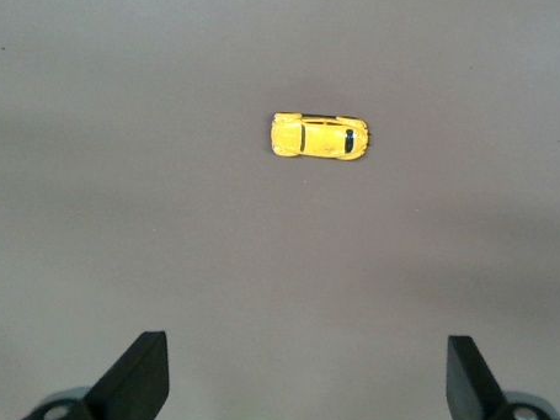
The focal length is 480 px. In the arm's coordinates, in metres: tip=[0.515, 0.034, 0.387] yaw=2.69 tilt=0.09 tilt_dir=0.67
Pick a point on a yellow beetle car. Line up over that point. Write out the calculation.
Yellow beetle car: at (341, 138)
Spot straight below the gripper: (342, 161)
Error right in the picture ≈ -0.001 m
Error up in the picture ≈ 0.026 m
Picture right, in the arm's axes = (cos(yaw), sin(yaw)) = (cos(2.69), sin(2.69)) = (-0.900, 0.436)
Picture up, in the arm's axes = (-sin(yaw), cos(yaw)) = (-0.436, -0.900)
Move = error right · picture right + error up · picture up = -0.001 · (-0.900, 0.436) + 0.026 · (-0.436, -0.900) = (-0.010, -0.024) m
Goal = tip + move = (0.515, 0.034) + (-0.010, -0.024) = (0.505, 0.010) m
Length of the move = √((-0.010)² + (-0.024)²) = 0.026 m
Lined up to begin with (within 0.02 m)? 0.026 ≥ 0.02, so no
